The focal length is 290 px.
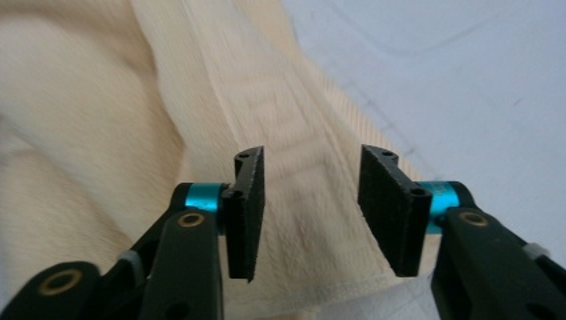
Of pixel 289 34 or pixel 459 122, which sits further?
pixel 289 34

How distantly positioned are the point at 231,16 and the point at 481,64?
0.536 ft

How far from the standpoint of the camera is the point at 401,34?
0.20 metres

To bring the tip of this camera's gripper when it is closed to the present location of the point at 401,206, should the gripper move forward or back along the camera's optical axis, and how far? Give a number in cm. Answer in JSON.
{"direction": "back", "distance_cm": 3.7}

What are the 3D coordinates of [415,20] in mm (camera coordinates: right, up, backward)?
(95, 100, -207)

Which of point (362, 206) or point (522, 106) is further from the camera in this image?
point (522, 106)

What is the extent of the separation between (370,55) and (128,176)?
16.7 cm

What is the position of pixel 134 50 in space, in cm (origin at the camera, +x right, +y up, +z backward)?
(-9.8, 7.2, -19.0)

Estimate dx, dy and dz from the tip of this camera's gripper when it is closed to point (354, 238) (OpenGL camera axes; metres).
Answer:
(0.021, -0.027, -0.010)

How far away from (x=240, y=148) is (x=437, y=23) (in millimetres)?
168

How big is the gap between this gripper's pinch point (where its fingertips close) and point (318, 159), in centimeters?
3.8

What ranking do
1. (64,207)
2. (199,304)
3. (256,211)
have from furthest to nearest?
1. (64,207)
2. (256,211)
3. (199,304)

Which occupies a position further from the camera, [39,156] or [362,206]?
[39,156]

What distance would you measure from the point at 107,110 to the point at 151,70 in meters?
0.04

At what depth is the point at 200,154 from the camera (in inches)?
5.86

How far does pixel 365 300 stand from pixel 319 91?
11.2 cm

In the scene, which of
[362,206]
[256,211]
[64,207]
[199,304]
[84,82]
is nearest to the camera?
[199,304]

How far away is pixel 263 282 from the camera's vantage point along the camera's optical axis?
0.378ft

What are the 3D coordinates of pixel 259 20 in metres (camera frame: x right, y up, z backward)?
(-0.016, 0.094, -0.195)

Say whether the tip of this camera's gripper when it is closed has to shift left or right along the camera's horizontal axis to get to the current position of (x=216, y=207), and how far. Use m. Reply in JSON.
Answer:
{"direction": "left", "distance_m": 0.026}

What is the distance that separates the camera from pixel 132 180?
150 millimetres

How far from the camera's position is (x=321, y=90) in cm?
17.0

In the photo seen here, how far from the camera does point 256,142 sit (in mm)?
155

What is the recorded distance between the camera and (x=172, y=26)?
0.616ft

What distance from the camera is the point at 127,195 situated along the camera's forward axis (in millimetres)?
144

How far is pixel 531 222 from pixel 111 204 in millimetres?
202

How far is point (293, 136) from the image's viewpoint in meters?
0.16
